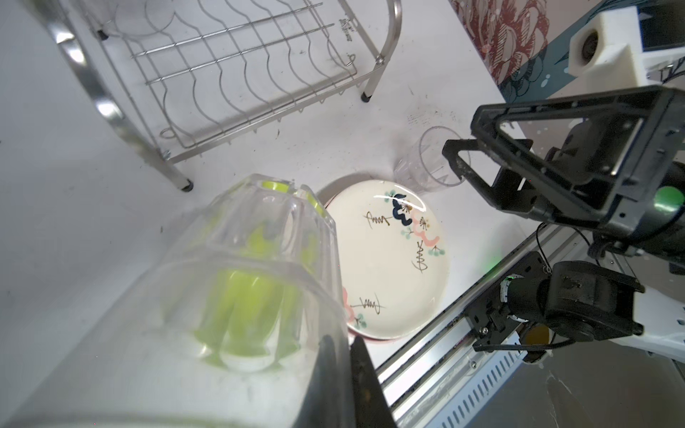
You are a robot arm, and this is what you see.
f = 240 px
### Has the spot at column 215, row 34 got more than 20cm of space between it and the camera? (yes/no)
yes

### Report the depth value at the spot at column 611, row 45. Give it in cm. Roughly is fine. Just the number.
16

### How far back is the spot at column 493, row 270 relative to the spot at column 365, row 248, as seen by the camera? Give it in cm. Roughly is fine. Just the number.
8

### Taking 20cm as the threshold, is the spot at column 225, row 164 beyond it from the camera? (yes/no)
yes

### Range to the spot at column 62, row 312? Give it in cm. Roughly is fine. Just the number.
26

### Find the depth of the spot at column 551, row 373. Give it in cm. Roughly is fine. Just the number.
41

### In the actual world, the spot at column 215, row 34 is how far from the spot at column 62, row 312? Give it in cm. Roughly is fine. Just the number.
39

